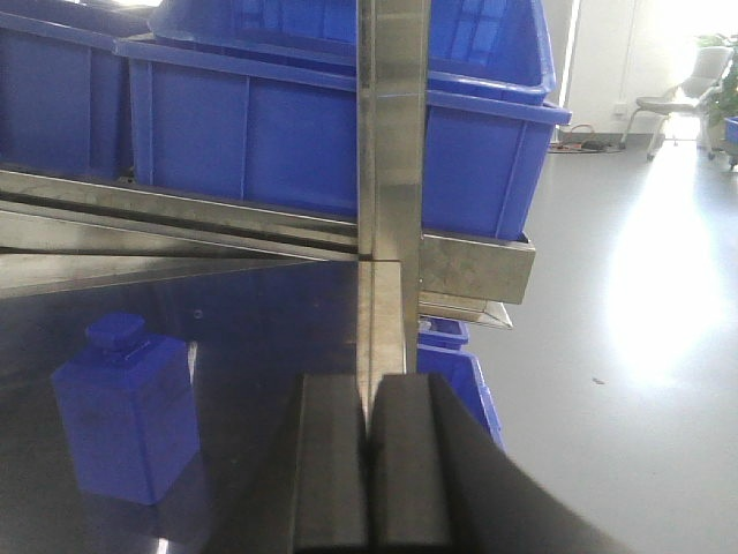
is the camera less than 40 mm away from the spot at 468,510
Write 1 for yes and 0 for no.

0

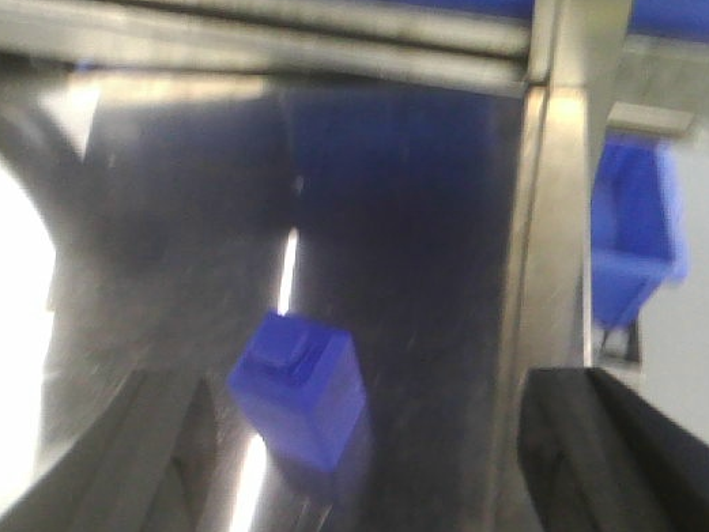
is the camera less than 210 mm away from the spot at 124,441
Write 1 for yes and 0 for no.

1

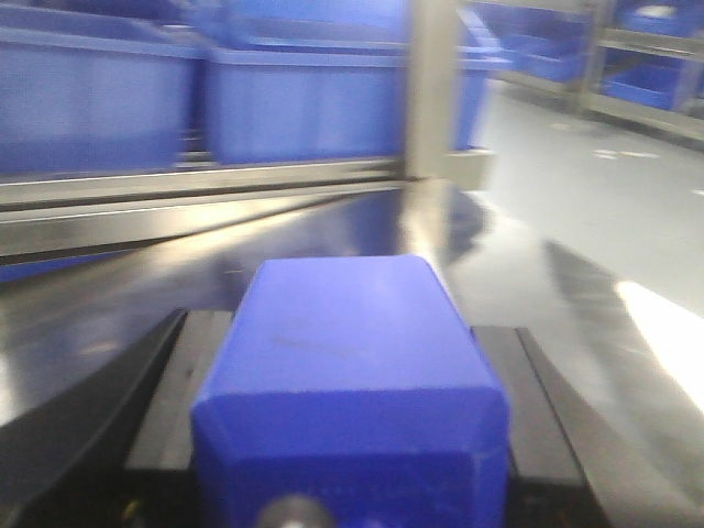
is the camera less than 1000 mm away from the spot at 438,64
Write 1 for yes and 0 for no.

1

